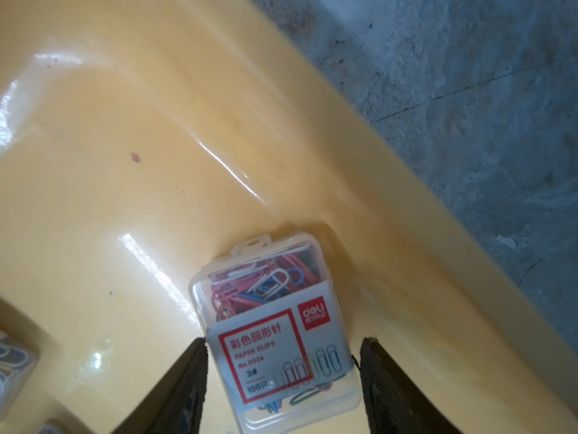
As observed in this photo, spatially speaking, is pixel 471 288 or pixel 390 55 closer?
pixel 390 55

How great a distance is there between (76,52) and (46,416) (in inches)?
6.20

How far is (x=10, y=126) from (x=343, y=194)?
0.144m

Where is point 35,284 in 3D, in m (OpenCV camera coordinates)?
(-0.117, 0.029, 0.107)

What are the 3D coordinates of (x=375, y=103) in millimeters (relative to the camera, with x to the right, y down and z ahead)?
(39, -48, 113)

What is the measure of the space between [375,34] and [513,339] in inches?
6.38

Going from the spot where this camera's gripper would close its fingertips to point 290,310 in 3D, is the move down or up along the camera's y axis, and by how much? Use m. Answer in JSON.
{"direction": "up", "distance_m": 0.018}

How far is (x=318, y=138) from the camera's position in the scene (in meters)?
0.111

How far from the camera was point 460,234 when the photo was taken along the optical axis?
0.125 meters

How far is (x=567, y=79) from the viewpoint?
11.7 centimetres

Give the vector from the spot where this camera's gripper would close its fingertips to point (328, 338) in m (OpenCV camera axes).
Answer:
(0.018, -0.007, -0.002)

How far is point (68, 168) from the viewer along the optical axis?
10.1 cm

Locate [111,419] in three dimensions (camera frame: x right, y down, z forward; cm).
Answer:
(-9.0, 9.5, 12.0)

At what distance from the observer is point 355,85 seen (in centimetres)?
11.1

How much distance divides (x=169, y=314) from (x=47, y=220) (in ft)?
0.217

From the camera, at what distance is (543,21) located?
11.2 centimetres

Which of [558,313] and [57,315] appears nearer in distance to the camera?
[57,315]

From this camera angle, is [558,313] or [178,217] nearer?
[178,217]

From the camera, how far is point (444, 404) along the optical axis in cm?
13.1

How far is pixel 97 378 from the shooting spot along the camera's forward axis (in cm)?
11.7

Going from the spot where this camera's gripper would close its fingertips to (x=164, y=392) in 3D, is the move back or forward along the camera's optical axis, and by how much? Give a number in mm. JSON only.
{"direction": "back", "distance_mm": 27}

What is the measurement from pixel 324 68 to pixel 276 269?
8.4 centimetres

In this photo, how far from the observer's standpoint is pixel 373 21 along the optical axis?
0.352 ft

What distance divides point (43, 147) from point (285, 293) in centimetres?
11.6

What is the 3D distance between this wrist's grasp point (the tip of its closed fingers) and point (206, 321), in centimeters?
3.1
